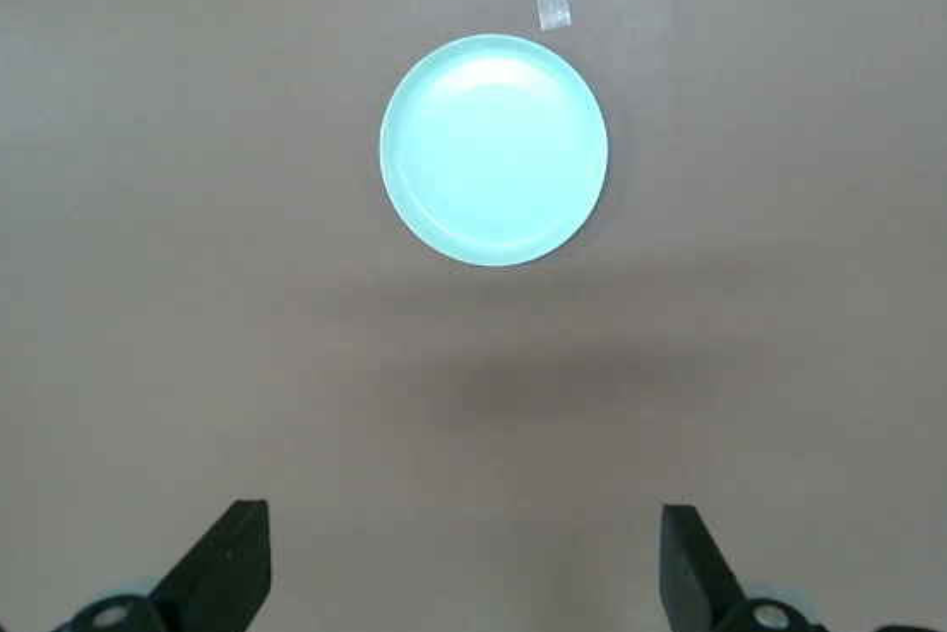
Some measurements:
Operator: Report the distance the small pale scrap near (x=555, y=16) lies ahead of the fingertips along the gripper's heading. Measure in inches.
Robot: 14.9 inches
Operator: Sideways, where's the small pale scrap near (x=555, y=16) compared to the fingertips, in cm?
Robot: right 4.6 centimeters
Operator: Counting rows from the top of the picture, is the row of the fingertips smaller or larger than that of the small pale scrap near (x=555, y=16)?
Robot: larger
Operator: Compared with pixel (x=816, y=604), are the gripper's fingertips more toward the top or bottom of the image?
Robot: top
